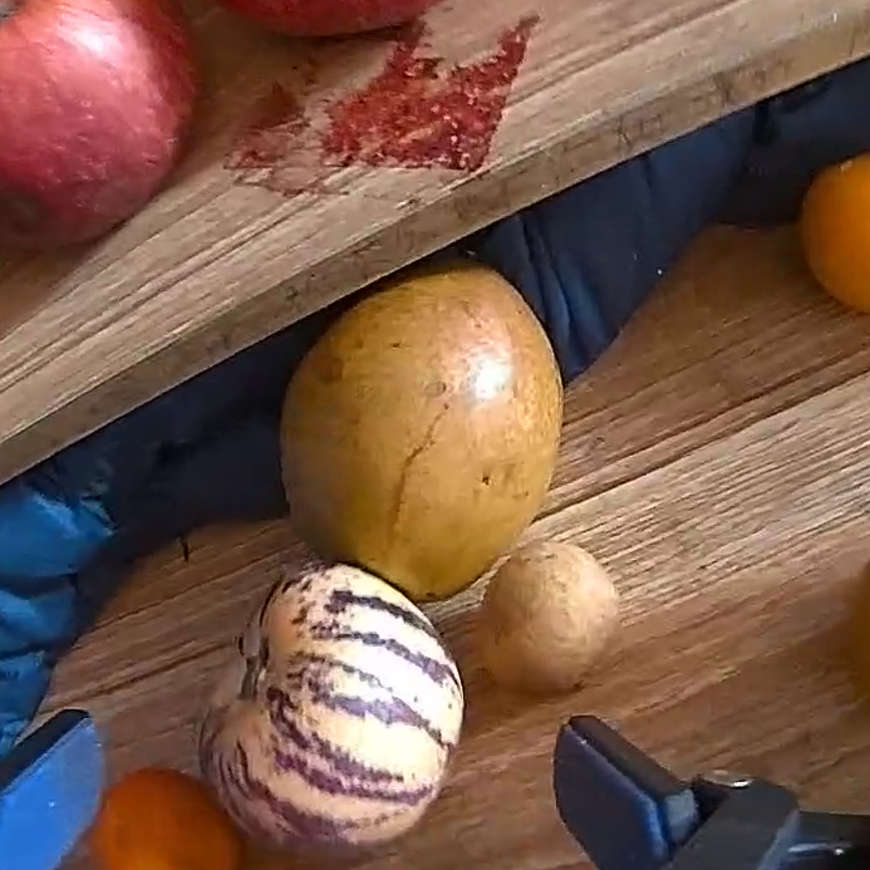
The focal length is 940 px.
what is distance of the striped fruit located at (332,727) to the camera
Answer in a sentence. The distance from the camera to the striped fruit located at (332,727) is 15.3 cm.
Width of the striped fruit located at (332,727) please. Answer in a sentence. For the striped fruit located at (332,727), the width is 4.3 cm.
